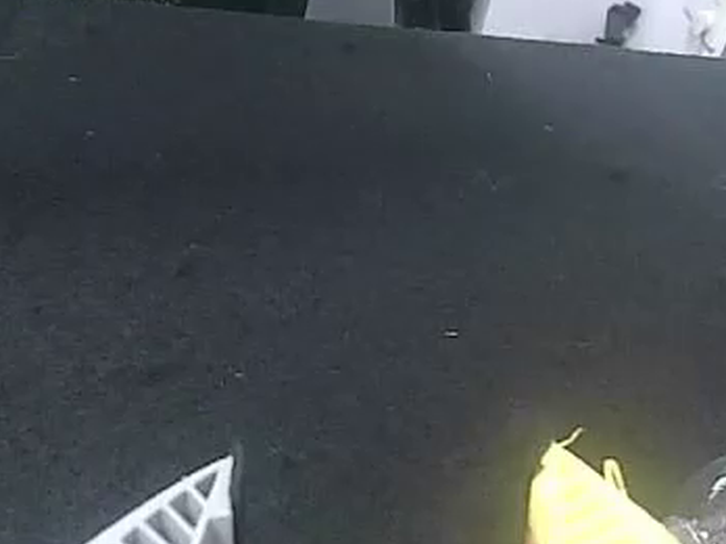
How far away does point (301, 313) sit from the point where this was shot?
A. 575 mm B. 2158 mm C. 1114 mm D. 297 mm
D. 297 mm
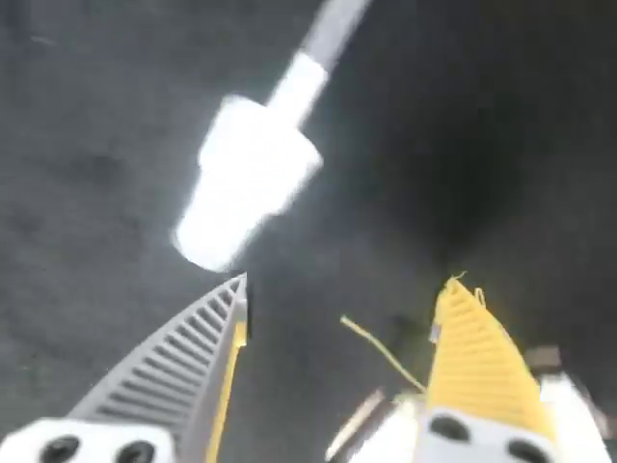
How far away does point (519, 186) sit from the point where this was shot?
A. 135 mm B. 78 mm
A. 135 mm
